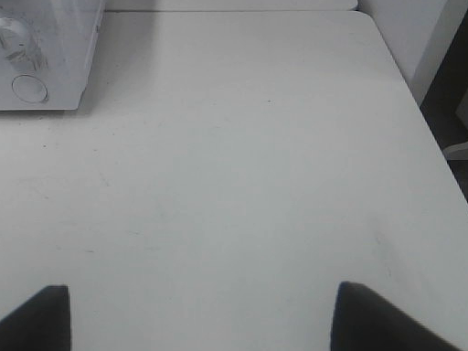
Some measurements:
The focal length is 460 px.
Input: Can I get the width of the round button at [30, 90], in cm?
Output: 3.4 cm
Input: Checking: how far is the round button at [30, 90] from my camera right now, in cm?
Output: 48.4 cm
